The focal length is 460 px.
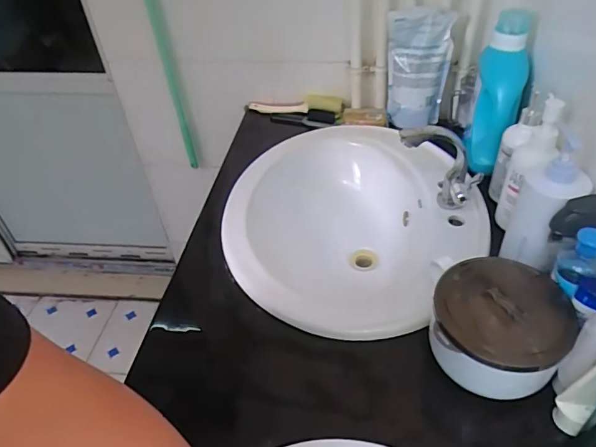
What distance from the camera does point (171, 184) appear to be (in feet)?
4.890

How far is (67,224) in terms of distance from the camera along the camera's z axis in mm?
1796

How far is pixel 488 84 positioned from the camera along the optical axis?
825 mm

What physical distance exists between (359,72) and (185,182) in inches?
26.18

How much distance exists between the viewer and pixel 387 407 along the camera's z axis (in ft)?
1.742

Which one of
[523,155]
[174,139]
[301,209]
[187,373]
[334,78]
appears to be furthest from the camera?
[174,139]

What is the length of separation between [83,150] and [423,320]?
136.8 cm

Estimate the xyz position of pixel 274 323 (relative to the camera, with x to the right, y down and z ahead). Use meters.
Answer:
(-0.033, 0.141, 0.646)

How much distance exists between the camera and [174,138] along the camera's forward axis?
1.335 metres

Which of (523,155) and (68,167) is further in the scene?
(68,167)

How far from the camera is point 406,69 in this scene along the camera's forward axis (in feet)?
3.027

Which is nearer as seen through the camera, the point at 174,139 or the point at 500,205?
the point at 500,205

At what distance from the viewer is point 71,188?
5.576 feet

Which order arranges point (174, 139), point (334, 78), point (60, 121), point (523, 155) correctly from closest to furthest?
1. point (523, 155)
2. point (334, 78)
3. point (174, 139)
4. point (60, 121)

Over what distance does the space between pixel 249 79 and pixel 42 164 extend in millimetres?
897

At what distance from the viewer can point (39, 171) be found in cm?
168.6

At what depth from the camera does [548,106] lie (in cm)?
61.4

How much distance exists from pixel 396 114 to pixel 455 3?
0.256 m

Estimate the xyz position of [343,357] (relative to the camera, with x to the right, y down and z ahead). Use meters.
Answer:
(0.060, 0.176, 0.600)

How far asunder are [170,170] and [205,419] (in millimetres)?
1027

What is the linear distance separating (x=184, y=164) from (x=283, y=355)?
913 mm

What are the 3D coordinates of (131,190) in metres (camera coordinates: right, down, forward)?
(-0.573, -0.115, 1.608)

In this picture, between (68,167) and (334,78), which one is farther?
(68,167)
